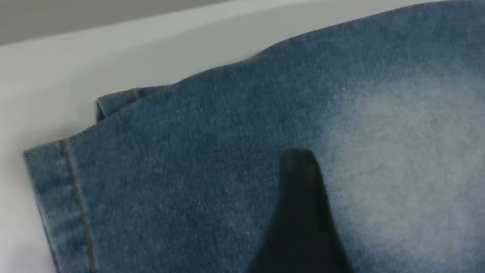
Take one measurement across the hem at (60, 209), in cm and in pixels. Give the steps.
True span ≈ 2.0 cm
Endpoints: (40, 214), (81, 205)
Span in the image = sqrt((81 - 40)^2 + (214 - 205)^2) = 42 px
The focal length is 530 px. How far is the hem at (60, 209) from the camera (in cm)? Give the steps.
Depth = focal length * true span / span in the image = 530 * 2.0 / 42 = 25.2 cm
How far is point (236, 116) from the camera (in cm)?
26.3
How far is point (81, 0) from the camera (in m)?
0.301
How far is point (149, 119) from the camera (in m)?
0.259
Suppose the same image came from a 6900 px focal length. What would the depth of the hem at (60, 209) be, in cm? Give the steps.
Depth = focal length * true span / span in the image = 6900 * 2.0 / 42 = 328.6 cm
